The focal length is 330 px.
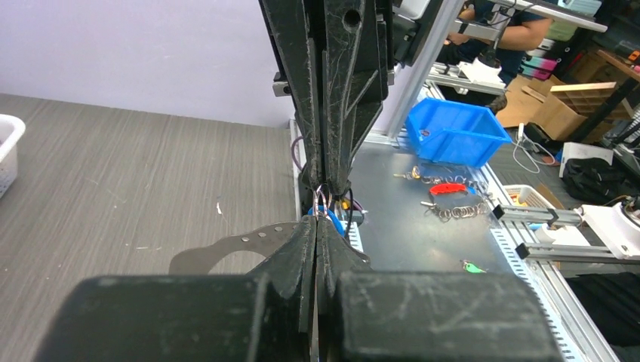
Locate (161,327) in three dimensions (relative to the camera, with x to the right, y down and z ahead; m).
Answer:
(-0.015, 0.014, 0.031)

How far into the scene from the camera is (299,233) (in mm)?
117

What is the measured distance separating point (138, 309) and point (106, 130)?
2.714ft

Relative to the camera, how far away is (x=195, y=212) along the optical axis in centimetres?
61.6

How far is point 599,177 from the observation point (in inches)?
98.66

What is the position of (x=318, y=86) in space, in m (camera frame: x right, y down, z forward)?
(0.000, -0.049, 0.164)

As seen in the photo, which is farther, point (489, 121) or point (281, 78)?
point (489, 121)

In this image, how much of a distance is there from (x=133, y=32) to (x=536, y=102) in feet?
13.24

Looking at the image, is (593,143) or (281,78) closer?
(281,78)

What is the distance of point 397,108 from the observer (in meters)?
0.89

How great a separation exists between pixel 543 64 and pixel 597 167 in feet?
6.98

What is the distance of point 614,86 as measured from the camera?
2590mm

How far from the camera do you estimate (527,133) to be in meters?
3.06

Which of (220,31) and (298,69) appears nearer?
(298,69)

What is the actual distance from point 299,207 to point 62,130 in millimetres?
526

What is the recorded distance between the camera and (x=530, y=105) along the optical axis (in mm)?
3468

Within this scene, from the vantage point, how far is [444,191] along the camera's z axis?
0.82 meters
